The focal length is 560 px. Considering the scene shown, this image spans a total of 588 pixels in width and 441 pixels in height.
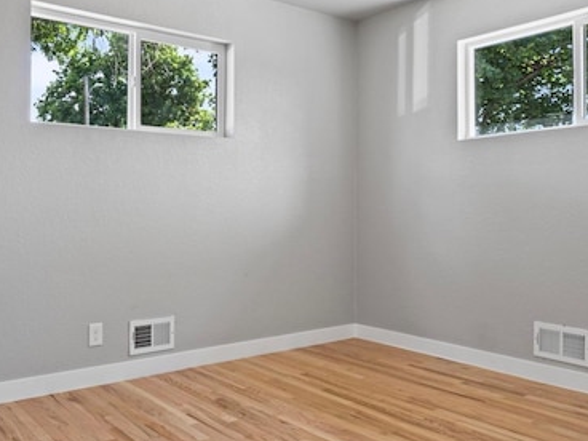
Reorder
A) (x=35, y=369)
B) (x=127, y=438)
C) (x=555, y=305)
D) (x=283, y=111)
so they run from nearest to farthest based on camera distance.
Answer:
(x=127, y=438)
(x=35, y=369)
(x=555, y=305)
(x=283, y=111)

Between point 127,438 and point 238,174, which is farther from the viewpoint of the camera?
point 238,174

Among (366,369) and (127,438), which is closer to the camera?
(127,438)

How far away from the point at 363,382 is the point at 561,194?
5.21 feet

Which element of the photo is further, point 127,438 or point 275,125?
point 275,125

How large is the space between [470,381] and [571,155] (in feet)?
4.68

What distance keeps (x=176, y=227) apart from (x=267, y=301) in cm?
92

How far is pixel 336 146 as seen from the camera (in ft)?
14.7

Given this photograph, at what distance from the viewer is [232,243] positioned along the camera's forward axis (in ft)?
12.5

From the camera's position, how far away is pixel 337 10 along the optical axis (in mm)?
4291

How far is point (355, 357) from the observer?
3.96 metres

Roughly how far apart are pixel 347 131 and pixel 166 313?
2.11 metres

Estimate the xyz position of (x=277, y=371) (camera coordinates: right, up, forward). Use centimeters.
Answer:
(-12, -95, 354)

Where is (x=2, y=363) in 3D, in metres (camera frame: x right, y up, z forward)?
(-1.53, -0.75, 2.77)

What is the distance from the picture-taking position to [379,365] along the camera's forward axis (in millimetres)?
3769

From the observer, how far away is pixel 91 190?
312cm

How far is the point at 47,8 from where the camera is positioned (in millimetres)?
2986

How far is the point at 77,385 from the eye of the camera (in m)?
3.03

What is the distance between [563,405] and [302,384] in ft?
4.41

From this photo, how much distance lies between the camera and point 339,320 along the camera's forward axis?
14.7 feet

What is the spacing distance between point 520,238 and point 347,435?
180cm

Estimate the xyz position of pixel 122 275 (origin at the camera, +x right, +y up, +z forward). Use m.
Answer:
(-1.03, -0.33, 3.24)

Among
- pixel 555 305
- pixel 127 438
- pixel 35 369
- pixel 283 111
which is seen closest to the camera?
pixel 127 438
